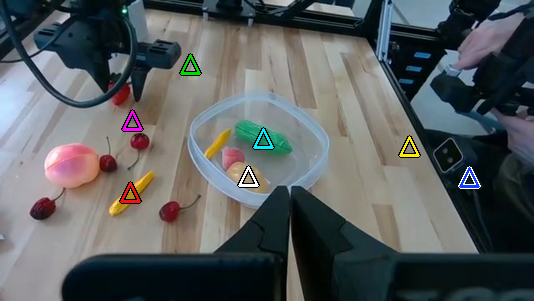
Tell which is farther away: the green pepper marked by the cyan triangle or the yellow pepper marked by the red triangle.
the green pepper
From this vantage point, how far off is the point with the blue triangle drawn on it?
398 millimetres
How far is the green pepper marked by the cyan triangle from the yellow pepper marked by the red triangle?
186 millimetres
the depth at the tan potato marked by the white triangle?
349 millimetres
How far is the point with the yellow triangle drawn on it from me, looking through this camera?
468 millimetres
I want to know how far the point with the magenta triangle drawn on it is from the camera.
411 millimetres
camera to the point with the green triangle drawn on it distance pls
522 millimetres
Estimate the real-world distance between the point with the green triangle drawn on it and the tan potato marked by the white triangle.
294 millimetres
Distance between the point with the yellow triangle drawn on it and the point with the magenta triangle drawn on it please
460 millimetres
